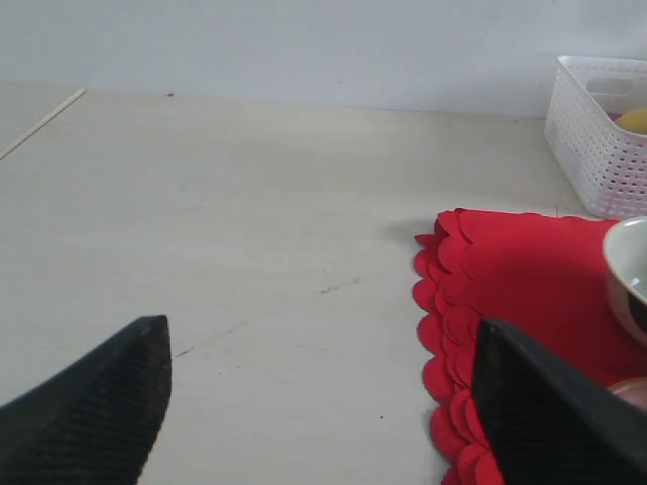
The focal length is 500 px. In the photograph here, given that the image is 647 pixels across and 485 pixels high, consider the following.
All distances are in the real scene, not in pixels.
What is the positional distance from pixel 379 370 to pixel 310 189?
212mm

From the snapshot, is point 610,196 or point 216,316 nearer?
point 216,316

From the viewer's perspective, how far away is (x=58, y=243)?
0.396m

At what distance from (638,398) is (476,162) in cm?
29.9

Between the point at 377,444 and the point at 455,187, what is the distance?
0.929 feet

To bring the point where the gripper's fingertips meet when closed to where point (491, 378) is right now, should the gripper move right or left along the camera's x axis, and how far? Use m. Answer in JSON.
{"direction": "right", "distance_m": 0.035}

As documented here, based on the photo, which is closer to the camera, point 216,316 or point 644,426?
point 644,426

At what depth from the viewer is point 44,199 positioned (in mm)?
445

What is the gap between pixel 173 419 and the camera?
27.5 centimetres

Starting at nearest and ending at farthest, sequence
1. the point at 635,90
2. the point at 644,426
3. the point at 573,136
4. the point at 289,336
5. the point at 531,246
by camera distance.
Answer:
the point at 644,426, the point at 289,336, the point at 531,246, the point at 573,136, the point at 635,90

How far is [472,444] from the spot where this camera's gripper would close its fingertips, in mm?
177

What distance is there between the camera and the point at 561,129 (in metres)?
0.508

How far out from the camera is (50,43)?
2.063 feet

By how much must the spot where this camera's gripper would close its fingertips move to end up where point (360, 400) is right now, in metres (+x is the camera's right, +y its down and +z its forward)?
(0.021, 0.072, 0.167)

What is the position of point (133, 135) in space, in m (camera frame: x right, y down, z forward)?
(-0.207, -0.093, 0.551)

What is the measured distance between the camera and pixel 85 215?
42.6cm

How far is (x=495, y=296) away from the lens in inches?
13.73

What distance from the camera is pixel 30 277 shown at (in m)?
0.363

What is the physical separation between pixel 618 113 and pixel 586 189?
189mm

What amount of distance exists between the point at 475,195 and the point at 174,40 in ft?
1.318

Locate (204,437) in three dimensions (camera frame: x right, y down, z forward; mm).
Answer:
(-62, 115, 267)

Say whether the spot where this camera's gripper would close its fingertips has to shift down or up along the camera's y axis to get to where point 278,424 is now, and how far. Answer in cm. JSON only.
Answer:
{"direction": "down", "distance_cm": 8.0}

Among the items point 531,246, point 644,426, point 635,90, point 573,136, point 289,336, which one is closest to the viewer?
point 644,426

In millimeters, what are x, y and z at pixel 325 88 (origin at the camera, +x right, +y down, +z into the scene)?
(4, -165, 624)

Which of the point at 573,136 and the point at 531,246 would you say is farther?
the point at 573,136

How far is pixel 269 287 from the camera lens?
0.361 m

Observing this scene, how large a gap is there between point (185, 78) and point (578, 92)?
1.474ft
